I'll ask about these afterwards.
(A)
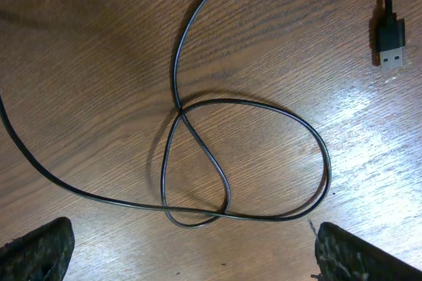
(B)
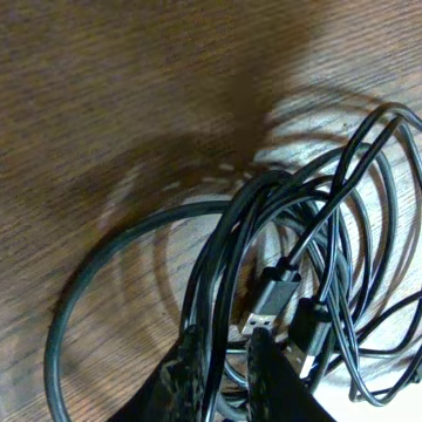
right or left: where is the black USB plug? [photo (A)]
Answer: right
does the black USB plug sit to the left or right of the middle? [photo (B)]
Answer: right
